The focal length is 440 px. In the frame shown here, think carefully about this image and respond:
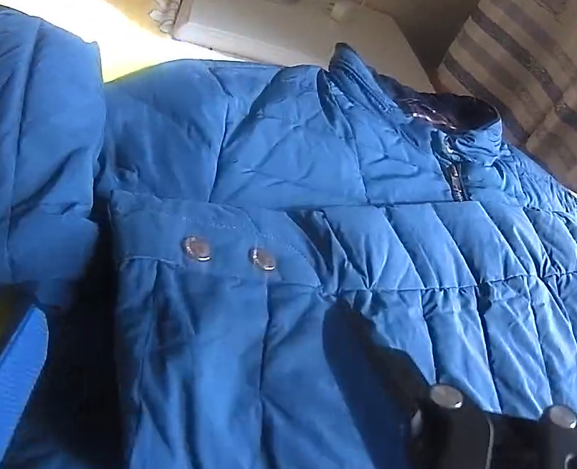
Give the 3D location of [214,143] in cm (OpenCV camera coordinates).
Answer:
(-4.4, -5.5, 26.2)

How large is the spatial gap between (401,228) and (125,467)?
196mm

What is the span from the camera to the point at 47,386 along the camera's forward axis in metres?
0.145

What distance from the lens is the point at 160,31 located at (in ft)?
2.078

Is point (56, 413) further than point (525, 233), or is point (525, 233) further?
point (525, 233)

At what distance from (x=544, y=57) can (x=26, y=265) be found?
954 millimetres

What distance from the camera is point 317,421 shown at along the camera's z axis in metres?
0.156

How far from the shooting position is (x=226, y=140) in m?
0.269

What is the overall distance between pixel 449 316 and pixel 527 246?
13.0 cm

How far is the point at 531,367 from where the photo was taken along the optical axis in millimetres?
215

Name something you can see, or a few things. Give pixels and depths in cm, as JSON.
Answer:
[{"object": "blue jacket", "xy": [330, 270], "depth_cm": 21.7}]

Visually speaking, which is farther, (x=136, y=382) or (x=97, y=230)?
(x=97, y=230)

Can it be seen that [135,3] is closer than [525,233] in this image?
No

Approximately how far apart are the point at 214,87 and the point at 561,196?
38.4 centimetres

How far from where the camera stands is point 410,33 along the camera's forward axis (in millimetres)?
1079

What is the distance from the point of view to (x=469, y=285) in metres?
0.251

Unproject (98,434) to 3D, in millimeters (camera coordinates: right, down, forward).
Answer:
(-66, 77, 143)

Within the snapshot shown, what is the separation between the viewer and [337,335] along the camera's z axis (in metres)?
0.109
